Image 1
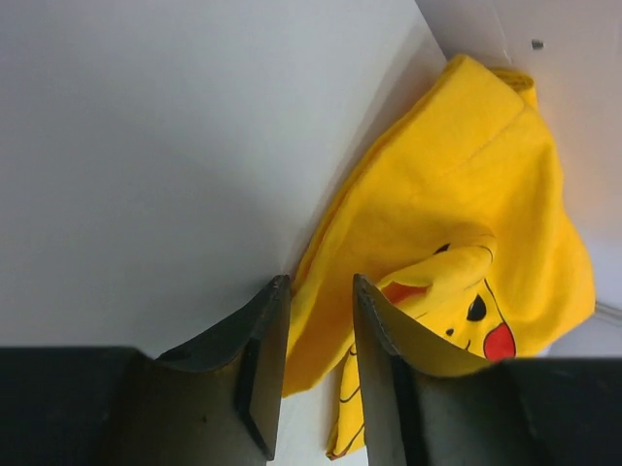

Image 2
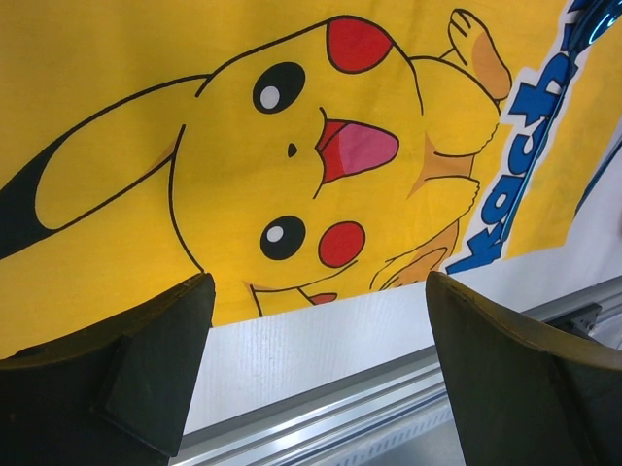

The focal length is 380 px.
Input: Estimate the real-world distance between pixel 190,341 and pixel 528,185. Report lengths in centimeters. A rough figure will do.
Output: 31 cm
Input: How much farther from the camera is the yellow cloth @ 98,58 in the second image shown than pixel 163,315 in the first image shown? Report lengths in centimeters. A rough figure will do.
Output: 3 cm
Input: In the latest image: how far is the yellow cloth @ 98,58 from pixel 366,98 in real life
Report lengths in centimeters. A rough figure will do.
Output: 13 cm
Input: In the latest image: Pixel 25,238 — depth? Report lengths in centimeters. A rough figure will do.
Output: 16 cm
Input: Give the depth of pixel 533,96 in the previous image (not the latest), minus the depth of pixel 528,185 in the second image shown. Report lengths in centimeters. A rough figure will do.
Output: -13 cm
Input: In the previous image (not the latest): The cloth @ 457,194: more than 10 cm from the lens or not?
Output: Yep
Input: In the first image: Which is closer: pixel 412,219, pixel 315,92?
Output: Pixel 315,92
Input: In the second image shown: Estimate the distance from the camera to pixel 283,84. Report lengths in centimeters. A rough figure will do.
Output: 18 cm
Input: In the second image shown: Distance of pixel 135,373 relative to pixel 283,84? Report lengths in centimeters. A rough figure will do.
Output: 14 cm
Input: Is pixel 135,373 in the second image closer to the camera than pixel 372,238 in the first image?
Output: Yep
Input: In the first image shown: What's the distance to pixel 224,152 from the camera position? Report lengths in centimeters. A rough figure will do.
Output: 11 cm
